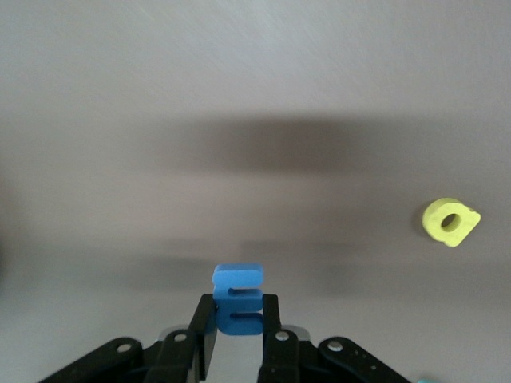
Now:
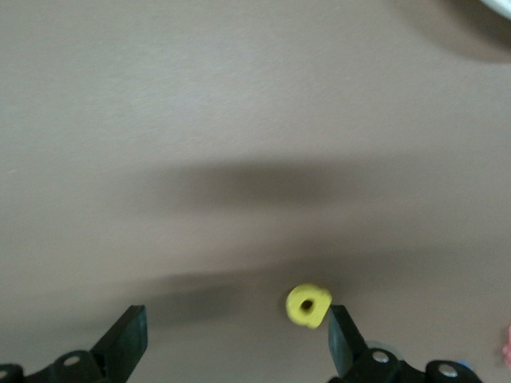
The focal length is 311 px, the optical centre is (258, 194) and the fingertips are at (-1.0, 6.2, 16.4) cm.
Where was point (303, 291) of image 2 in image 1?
[443, 208]
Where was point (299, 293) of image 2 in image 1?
[438, 210]
